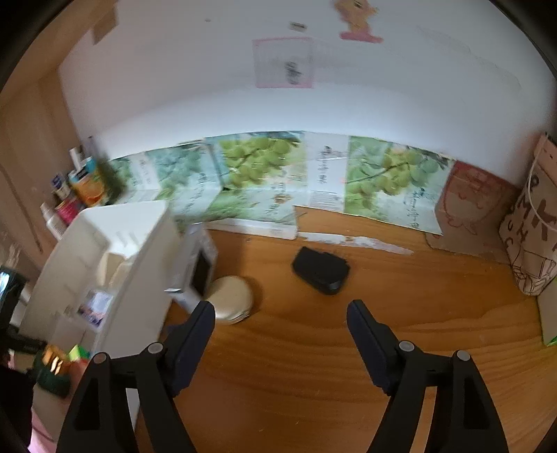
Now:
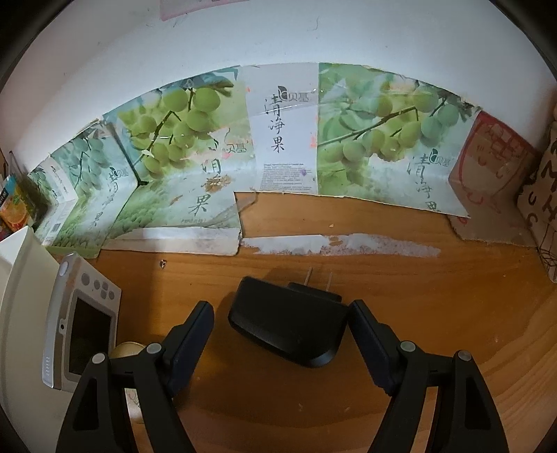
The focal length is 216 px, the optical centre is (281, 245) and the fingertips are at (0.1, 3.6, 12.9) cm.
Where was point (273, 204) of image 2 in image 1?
[317, 215]
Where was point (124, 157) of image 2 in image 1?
[215, 169]
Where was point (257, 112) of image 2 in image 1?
[311, 159]
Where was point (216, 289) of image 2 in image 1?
[282, 255]
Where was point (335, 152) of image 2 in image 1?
[356, 187]
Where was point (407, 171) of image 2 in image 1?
[403, 202]
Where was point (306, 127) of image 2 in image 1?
[339, 171]
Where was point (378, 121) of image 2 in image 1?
[383, 170]
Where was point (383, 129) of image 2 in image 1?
[387, 175]
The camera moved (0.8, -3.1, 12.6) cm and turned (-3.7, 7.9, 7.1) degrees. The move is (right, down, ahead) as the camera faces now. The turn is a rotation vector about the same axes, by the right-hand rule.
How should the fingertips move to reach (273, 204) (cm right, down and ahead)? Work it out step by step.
In image 1: (317, 215)
Lens distortion: small
With the camera's turn undone = (317, 215) rotated by (3.7, -7.9, -7.1) degrees = (282, 199)
Disparity in x = 282 - 273 = 9 px, too small to triangulate
Estimated depth ~ 17.6 cm
Right of the camera = (x - centre x) * depth / focal length = (273 - 281) * 17.6 / 216 = -0.7 cm
Down from the camera = (y - centre y) * depth / focal length = (204 - 245) * 17.6 / 216 = -3.3 cm
Offset = (right, down, depth) - fingertips = (-0.7, -3.3, 17.6) - (0.1, 3.6, 12.9) = (-0.8, -6.9, 4.7) cm
Would the fingertips close on that exact spot? no
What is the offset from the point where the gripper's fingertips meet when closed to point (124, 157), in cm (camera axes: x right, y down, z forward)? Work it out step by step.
In image 1: (215, 169)
Lens distortion: too large to triangulate
Estimated depth ~ 18.3 cm
Right of the camera ~ -18.1 cm
Down from the camera ~ -10.1 cm
Offset = (right, down, depth) - fingertips = (-18.1, -10.1, 18.3) - (0.1, 3.6, 12.9) = (-18.2, -13.7, 5.4) cm
Would the fingertips close on that exact spot? no
